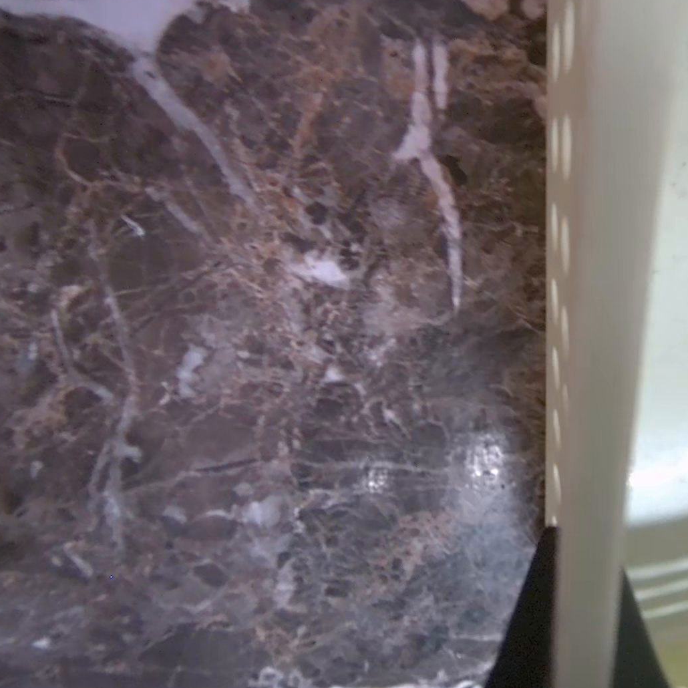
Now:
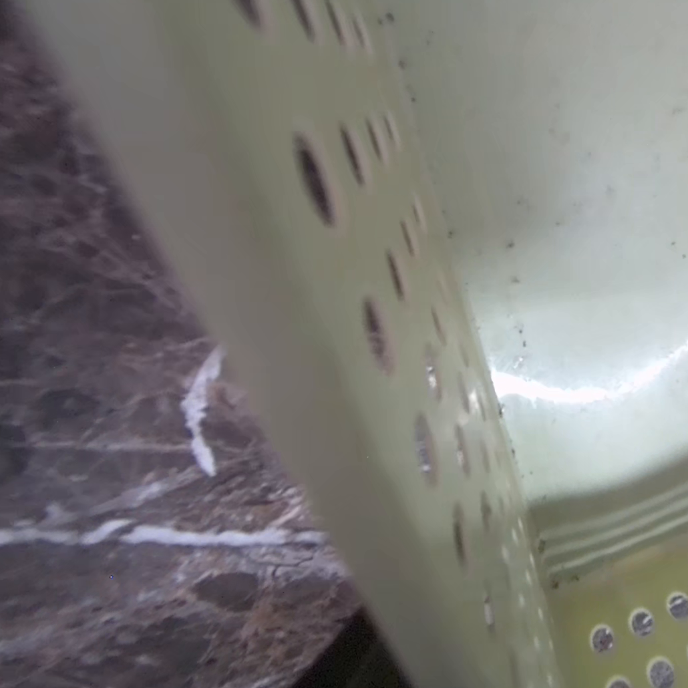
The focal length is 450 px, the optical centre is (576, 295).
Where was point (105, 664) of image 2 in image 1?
out of view
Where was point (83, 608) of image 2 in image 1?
out of view
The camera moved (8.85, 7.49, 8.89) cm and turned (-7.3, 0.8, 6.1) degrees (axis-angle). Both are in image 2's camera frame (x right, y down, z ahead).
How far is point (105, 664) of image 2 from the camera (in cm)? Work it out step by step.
In image 1: out of view, so can't triangulate
Depth ≈ 13.1 cm
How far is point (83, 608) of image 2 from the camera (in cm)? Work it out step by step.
In image 1: out of view, so can't triangulate
Depth ≈ 12.3 cm
